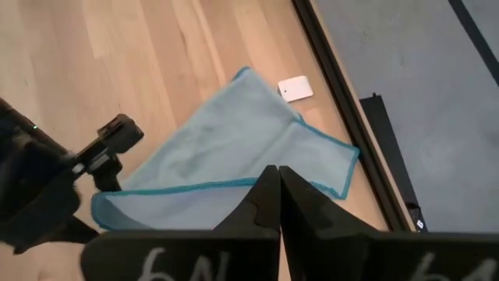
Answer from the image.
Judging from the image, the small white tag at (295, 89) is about 5.0 centimeters long.
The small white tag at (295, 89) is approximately 3.6 centimeters in width.
